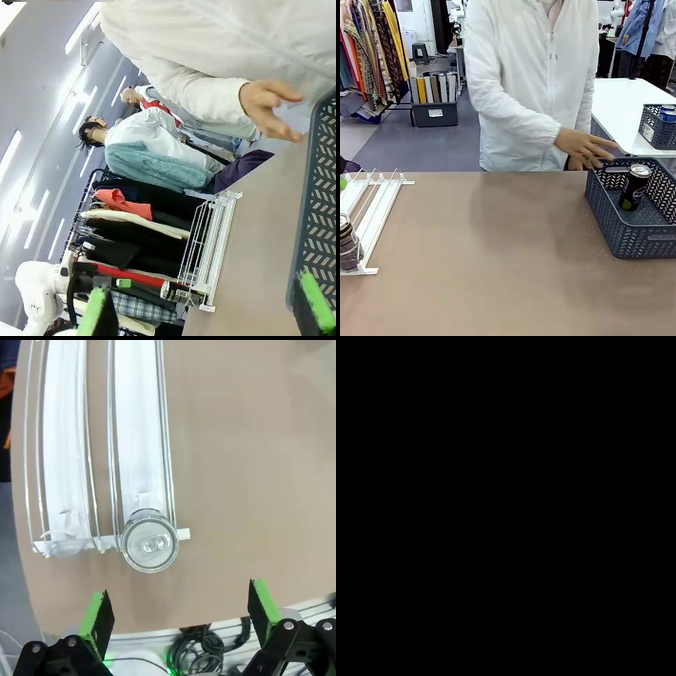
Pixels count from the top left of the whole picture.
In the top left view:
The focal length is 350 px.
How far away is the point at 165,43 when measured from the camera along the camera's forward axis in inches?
25.57

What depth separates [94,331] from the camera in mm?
110

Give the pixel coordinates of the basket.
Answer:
(335, 210)

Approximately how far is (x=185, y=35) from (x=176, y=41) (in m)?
0.024

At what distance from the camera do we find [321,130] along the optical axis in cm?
48.1

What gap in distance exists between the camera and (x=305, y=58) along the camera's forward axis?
22.77 inches

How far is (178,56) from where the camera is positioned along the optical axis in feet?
2.182

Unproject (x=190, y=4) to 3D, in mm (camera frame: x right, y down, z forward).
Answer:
(35, -291, 571)

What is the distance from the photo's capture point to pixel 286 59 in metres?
0.590

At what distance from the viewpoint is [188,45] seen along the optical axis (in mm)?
629

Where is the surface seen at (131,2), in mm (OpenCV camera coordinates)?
(-75, -315, 612)

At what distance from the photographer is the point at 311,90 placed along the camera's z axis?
640 mm
